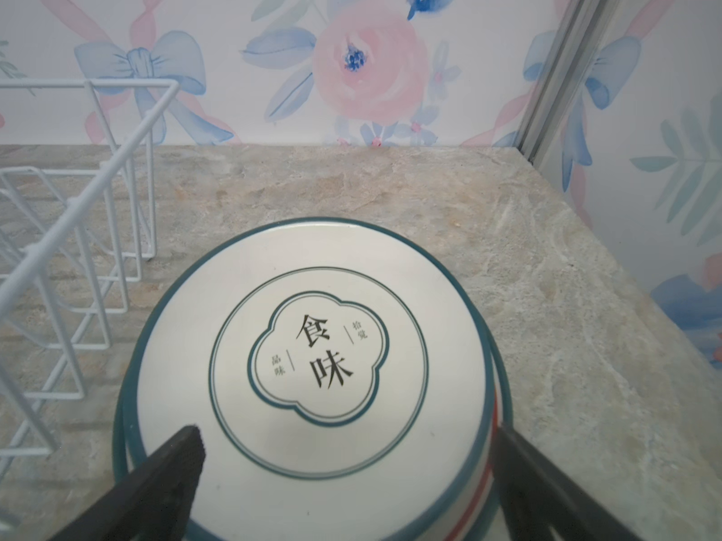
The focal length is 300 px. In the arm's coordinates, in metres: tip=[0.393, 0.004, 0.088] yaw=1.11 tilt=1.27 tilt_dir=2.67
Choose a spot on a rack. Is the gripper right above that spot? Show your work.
Rack: pixel (32, 255)
Where the gripper would land: (340, 483)
Gap right in the image ≈ -0.095 m
Gap up in the image ≈ 0.036 m
Image right, in the arm's axes = (cos(yaw), sin(yaw)) = (cos(1.11), sin(1.11)) = (0.445, 0.896)
Image up, in the arm's axes = (-sin(yaw), cos(yaw)) = (-0.896, 0.445)
Move = gap right · image right + gap up · image up = -0.095 · (0.445, 0.896) + 0.036 · (-0.896, 0.445) = (-0.075, -0.069) m
New position = tip + move = (0.393, 0.004) + (-0.075, -0.069) = (0.318, -0.065) m
Length of the move = √((-0.075)² + (-0.069)²) = 0.102 m
Lined up (within 0.02 m)? 0.102 ≥ 0.02, so no
